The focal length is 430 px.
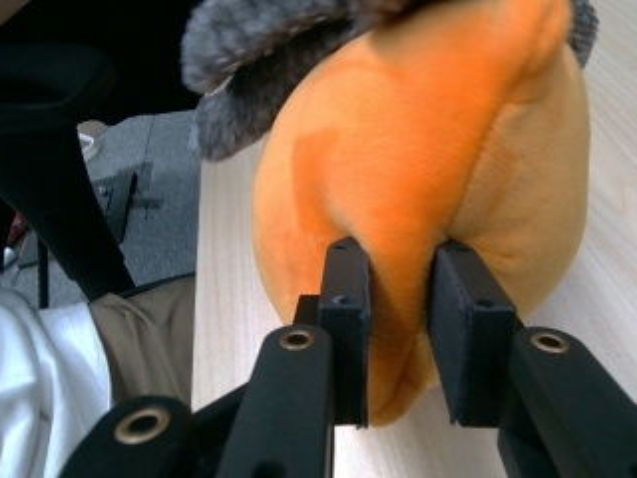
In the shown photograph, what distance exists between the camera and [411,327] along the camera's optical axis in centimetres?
10.0

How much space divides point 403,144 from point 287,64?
0.050 metres

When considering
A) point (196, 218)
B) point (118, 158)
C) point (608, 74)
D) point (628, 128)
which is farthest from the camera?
point (118, 158)

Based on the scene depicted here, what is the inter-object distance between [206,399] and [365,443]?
0.254 ft

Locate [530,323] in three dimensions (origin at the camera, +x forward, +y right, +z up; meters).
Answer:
(0.192, 0.098, -0.039)

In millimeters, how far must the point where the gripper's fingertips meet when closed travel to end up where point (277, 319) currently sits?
125

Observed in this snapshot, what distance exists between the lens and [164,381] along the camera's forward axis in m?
0.321

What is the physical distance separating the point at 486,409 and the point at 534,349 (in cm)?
1.8

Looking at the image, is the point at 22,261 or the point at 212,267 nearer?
the point at 212,267

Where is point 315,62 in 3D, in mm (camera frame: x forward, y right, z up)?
(127, -1, 52)

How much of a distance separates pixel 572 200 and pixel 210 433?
0.310 ft

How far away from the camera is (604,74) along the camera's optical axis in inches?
11.50

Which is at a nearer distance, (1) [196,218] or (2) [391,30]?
(2) [391,30]

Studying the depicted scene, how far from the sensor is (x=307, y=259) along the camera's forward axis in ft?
0.370

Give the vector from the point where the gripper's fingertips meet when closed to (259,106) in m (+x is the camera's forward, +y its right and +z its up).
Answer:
(0.029, -0.037, 0.049)

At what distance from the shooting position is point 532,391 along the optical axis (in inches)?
2.34

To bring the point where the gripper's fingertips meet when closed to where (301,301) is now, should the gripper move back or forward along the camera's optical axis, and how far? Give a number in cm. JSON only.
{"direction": "back", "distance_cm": 2.2}

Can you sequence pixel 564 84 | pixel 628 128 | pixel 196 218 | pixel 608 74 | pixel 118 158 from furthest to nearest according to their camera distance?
pixel 118 158 → pixel 196 218 → pixel 608 74 → pixel 628 128 → pixel 564 84

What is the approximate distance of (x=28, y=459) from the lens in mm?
258

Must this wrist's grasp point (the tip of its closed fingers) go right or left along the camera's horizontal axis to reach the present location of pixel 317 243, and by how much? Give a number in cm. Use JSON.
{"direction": "left", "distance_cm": 1.8}

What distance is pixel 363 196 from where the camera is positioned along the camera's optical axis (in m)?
0.113

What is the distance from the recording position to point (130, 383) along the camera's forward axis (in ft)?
1.042

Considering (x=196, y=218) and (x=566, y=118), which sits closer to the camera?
(x=566, y=118)

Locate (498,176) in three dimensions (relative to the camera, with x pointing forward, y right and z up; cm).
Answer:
(10.9, 4.7, 1.6)

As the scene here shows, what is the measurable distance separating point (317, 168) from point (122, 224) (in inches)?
51.68

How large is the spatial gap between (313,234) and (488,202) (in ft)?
0.140

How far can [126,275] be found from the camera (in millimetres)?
541
